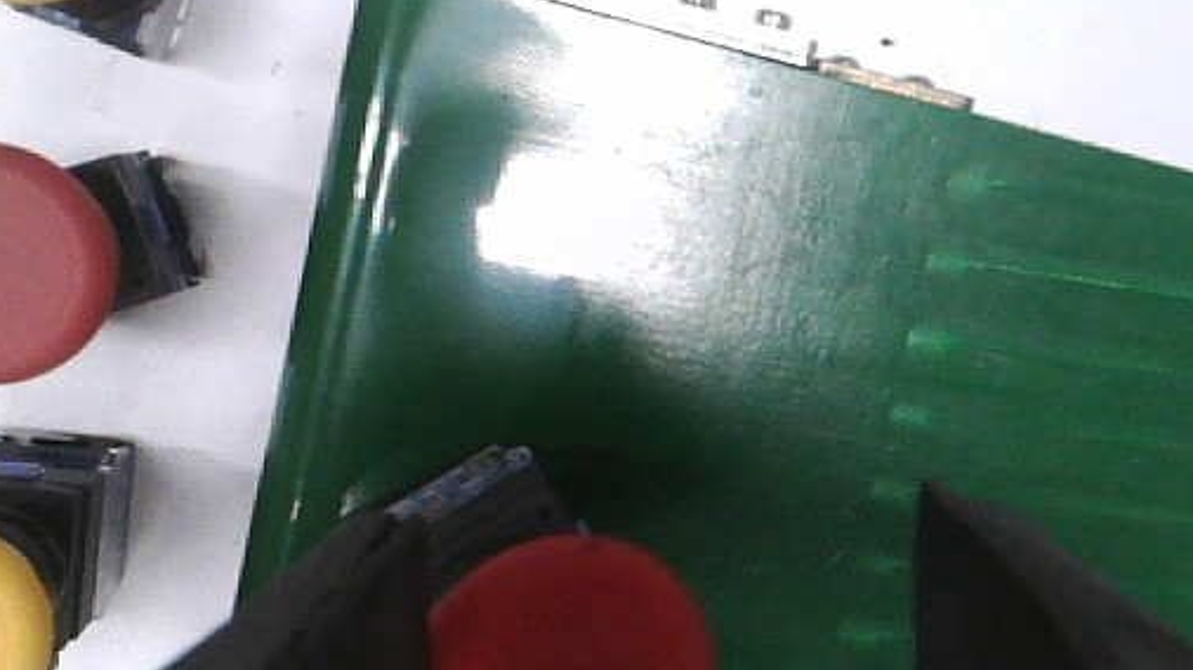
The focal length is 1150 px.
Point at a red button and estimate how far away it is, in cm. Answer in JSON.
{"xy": [15, 244], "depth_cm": 18.0}
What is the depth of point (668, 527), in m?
0.213
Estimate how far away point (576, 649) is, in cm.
14.1
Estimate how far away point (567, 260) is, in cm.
20.3
